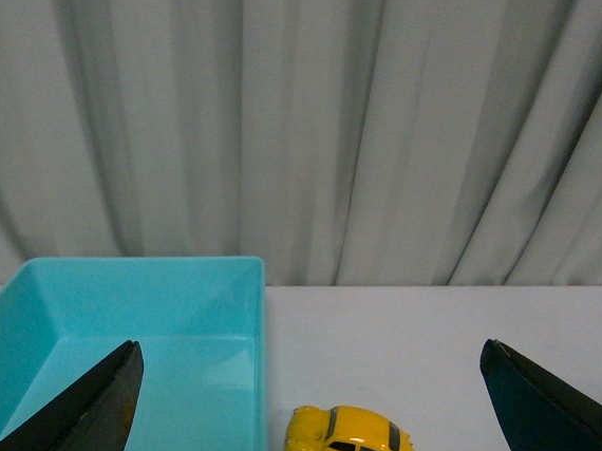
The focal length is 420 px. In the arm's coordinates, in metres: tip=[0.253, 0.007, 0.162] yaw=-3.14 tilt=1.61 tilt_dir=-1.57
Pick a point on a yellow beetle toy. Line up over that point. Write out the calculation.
Yellow beetle toy: at (353, 443)
Going straight down, the gripper lands: below the image
Offset right in the image ≈ 0.061 m
Offset up in the image ≈ 0.142 m
Image right, in the arm's axes = (cos(yaw), sin(yaw)) = (cos(-3.14), sin(-3.14)) = (-1.000, -0.002)
Image up, in the arm's axes = (-sin(yaw), cos(yaw)) = (0.002, -1.000)
Move = offset right × image right + offset up × image up = 0.061 × (-1.000, -0.002) + 0.142 × (0.002, -1.000) = (-0.061, -0.142) m
Goal = tip + move = (0.253, 0.007) + (-0.061, -0.142) = (0.192, -0.135) m
Length of the move = √((-0.061)² + (-0.142)²) = 0.155 m
Already lined up (within 0.02 m)? 0.155 ≥ 0.02, so no
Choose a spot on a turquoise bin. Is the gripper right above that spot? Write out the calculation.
Turquoise bin: at (261, 344)
Going straight down, the gripper lands: below the image
Offset right in the image ≈ -0.012 m
Offset up in the image ≈ 0.175 m
Image right, in the arm's axes = (cos(yaw), sin(yaw)) = (cos(-3.14), sin(-3.14)) = (-1.000, -0.002)
Image up, in the arm's axes = (-sin(yaw), cos(yaw)) = (0.002, -1.000)
Move = offset right × image right + offset up × image up = -0.012 × (-1.000, -0.002) + 0.175 × (0.002, -1.000) = (0.012, -0.175) m
Goal = tip + move = (0.253, 0.007) + (0.012, -0.175) = (0.265, -0.168) m
Length of the move = √(0.012² + (-0.175)²) = 0.175 m
Lined up (within 0.02 m)? 0.175 ≥ 0.02, so no
